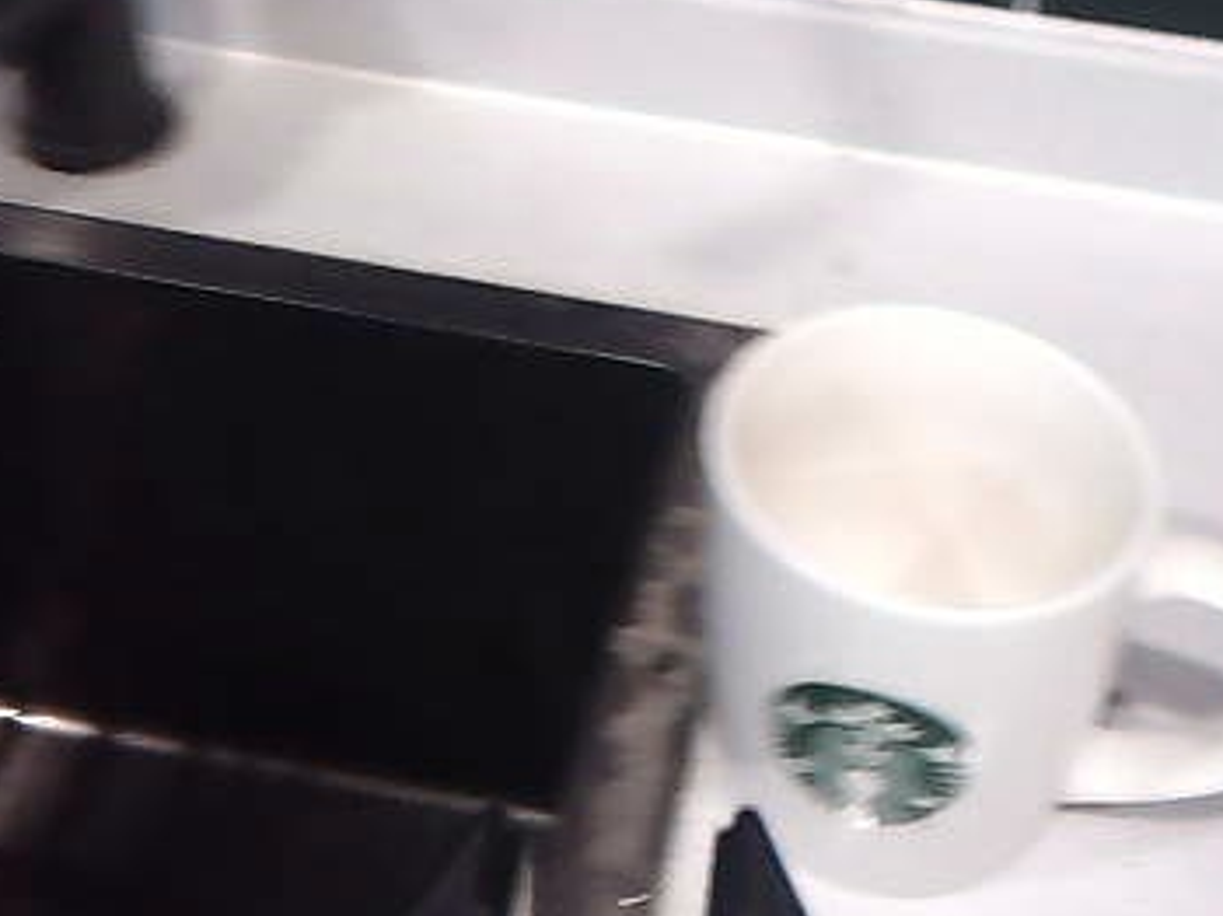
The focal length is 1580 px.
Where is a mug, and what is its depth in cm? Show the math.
Pixel: (1011, 561)
Endpoints: (886, 306), (1057, 802)
Size in pixels = √((1057 - 886)² + (802 - 306)²) = 525 px
Physical size ≈ 10.7 cm
Depth = focal length × physical size / size in pixels = 1580 × 10.7 / 525 = 32.2 cm
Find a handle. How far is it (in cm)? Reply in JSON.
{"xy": [1126, 763], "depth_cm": 33.6}
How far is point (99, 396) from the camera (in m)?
0.49
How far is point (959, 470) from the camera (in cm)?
35.2
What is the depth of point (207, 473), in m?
0.50
